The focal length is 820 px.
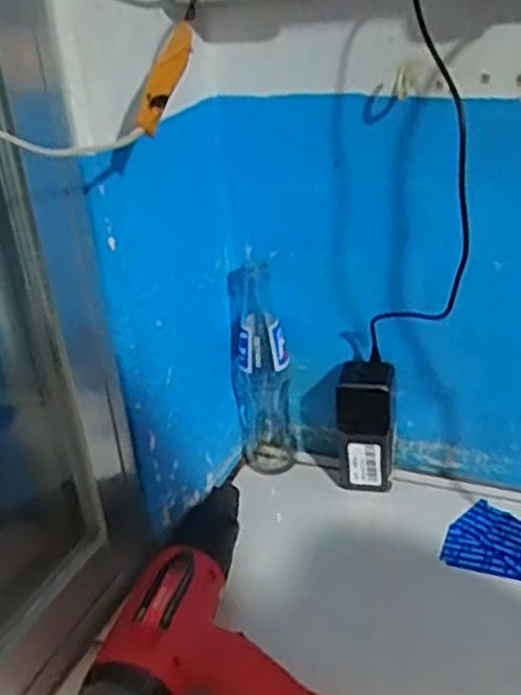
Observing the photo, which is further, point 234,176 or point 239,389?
point 239,389

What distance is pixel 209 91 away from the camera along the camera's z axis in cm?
75.4

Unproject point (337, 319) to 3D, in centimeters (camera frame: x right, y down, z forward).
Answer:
(7.7, -2.8, 81.5)

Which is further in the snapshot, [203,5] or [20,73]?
[203,5]

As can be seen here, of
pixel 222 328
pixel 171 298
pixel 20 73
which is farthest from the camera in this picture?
pixel 222 328

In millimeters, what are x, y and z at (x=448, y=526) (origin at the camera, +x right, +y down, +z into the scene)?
(181, 173, 784)

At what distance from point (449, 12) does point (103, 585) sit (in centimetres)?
55.4

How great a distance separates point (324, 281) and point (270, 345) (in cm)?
8.5

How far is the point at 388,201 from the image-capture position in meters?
0.730

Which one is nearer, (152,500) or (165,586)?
(165,586)

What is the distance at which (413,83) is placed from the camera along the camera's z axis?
2.210 ft

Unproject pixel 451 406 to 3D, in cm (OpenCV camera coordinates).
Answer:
(19.0, 5.8, 81.0)

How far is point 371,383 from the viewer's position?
77.7 centimetres

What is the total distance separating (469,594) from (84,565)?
340mm

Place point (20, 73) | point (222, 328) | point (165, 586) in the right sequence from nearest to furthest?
point (20, 73) < point (165, 586) < point (222, 328)

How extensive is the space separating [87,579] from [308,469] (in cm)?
26.6

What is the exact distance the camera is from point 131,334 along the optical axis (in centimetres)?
68.9

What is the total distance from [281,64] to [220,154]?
3.91 inches

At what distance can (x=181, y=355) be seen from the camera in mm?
763

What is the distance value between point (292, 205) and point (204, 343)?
0.161 metres

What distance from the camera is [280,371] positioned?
85.2 cm

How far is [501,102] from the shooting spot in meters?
0.635

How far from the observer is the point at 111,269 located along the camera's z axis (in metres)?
0.659
